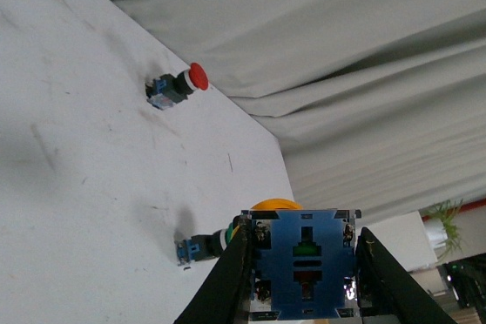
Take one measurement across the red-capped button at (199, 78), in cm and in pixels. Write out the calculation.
Physical span ≈ 3.4 cm
Endpoints: (191, 65), (206, 88)
Apparent span = √((206 - 191)² + (88 - 65)²) = 27 px
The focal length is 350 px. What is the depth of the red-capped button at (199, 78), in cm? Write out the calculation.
Distance from the camera = focal length · physical span / apparent span = 350 · 3.4 / 27 = 44.1 cm
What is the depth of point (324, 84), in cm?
72.3
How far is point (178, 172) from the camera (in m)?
0.461
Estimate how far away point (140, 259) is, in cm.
34.2
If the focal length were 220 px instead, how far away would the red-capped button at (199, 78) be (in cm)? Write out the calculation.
Distance from the camera = focal length · physical span / apparent span = 220 · 3.4 / 27 = 27.7 cm
